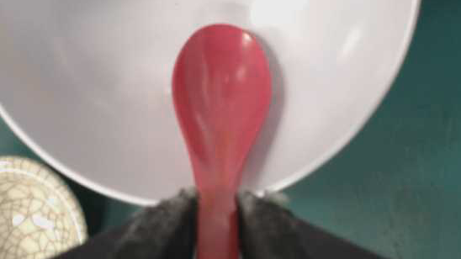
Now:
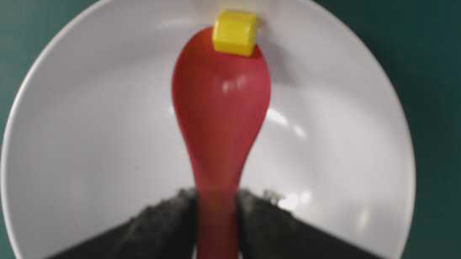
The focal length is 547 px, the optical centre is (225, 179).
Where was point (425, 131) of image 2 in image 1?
out of view
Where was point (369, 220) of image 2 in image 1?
[374, 27]
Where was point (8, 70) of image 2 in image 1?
out of view
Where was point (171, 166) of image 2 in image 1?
out of view
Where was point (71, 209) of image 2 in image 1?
[42, 24]
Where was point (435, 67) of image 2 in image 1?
out of view
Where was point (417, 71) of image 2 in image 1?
out of view
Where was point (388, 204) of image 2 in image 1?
[396, 2]
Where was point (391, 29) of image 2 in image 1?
out of view
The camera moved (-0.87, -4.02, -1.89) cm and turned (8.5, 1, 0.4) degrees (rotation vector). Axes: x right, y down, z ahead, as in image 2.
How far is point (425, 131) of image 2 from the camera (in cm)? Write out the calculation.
Same point in image 1: out of view, so can't triangulate
Depth ≈ 26.4 cm
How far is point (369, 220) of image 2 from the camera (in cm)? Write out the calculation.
Same point in image 1: (374, 27)
Lens distortion: small
Corrected for the turn = (374, 27) rotated by (-8.5, -1, -0.4) degrees = (359, 111)
Shift in y = 111 − 220 = -109 px
Pixels from centre = 111 − 179 = -68 px
Depth = (focal length × move down − pixels from centre × move ahead) / shift = (547 × (-4.02) − (-68) × (-1.89)) / (-109) = (-2198.94 − 128.52) / (-109) = -2327.46 / (-109) = 21.4 cm
